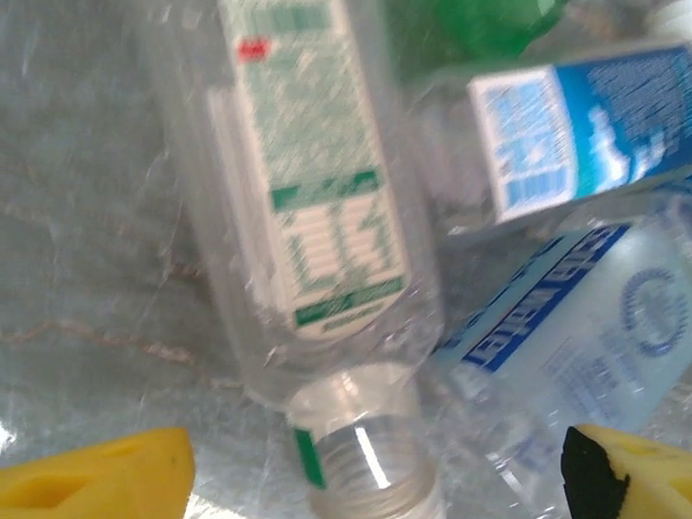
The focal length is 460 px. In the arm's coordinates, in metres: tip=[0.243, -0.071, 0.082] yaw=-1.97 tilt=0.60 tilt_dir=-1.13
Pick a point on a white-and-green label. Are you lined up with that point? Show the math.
White-and-green label: at (337, 237)
Where the gripper would land if lowered straight down: (330, 413)
Gap right in the picture ≈ -0.003 m
Gap up in the picture ≈ 0.045 m
Picture right, in the arm's axes = (cos(yaw), sin(yaw)) = (cos(-1.97), sin(-1.97)) = (-0.389, -0.921)
Picture up, in the arm's axes = (-sin(yaw), cos(yaw)) = (0.921, -0.389)
Move = gap right · picture right + gap up · picture up = -0.003 · (-0.389, -0.921) + 0.045 · (0.921, -0.389) = (0.043, -0.015) m
Target = tip + move = (0.243, -0.071) + (0.043, -0.015) = (0.286, -0.086) m
Distance to move = √(0.043² + (-0.015)²) = 0.046 m
Lined up (within 0.02 m)? 0.046 ≥ 0.02, so no
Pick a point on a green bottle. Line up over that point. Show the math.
Green bottle: at (486, 28)
Where the gripper would land if lowered straight down: (330, 413)
Gap right in the picture ≈ 0.057 m
Gap up in the picture ≈ 0.113 m
Picture right, in the arm's axes = (cos(yaw), sin(yaw)) = (cos(-1.97), sin(-1.97)) = (-0.389, -0.921)
Picture up, in the arm's axes = (-sin(yaw), cos(yaw)) = (0.921, -0.389)
Move = gap right · picture right + gap up · picture up = 0.057 · (-0.389, -0.921) + 0.113 · (0.921, -0.389) = (0.082, -0.096) m
Target = tip + move = (0.243, -0.071) + (0.082, -0.096) = (0.325, -0.167) m
Distance to move = √(0.082² + (-0.096)²) = 0.126 m
Already lined up (within 0.02 m)? 0.126 ≥ 0.02, so no
